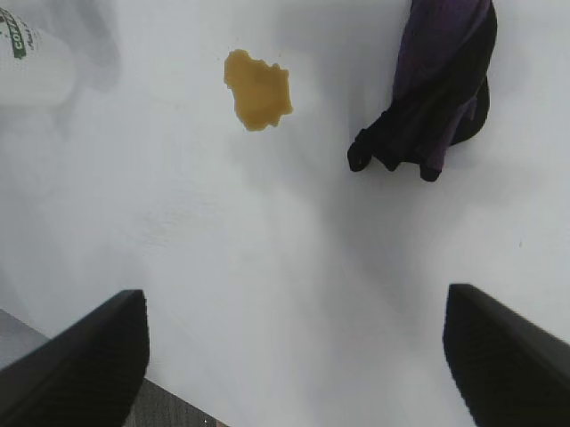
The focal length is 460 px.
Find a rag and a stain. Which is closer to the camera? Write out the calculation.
Rag: pixel (445, 81), depth ≈ 24.3 cm
Stain: pixel (258, 88), depth ≈ 35.1 cm
Comparison: 24.3 < 35.1
Closer to the camera: rag
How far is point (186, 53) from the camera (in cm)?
39.1
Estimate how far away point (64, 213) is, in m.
0.528
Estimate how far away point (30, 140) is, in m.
0.554
